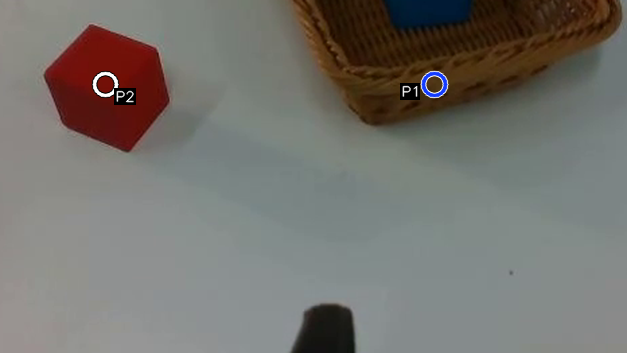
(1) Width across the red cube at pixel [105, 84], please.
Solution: 73 millimetres
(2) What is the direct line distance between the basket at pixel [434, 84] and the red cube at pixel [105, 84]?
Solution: 187 millimetres
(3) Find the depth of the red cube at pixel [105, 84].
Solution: 471 millimetres
